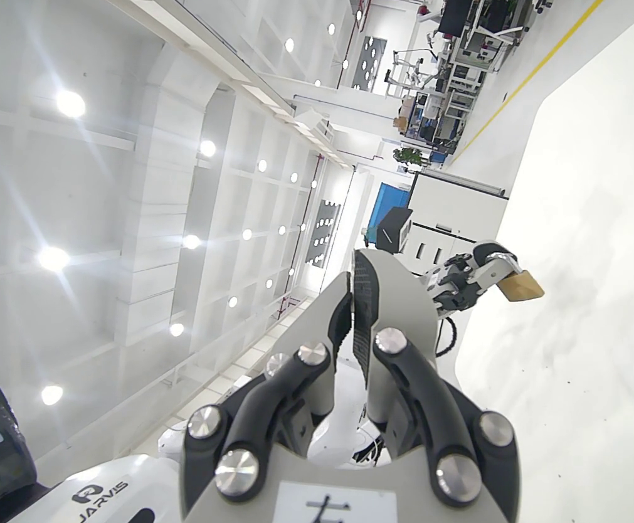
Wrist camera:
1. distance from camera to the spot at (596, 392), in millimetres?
232 mm, roughly.
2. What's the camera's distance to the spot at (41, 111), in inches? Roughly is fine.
Depth: 95 in.
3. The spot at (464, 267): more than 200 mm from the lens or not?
Yep
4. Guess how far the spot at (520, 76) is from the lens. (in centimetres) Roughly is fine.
That's 306 cm.
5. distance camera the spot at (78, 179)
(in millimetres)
Somewhere near 2804 mm.
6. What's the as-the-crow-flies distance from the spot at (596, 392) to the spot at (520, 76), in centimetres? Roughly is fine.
Around 407 cm.
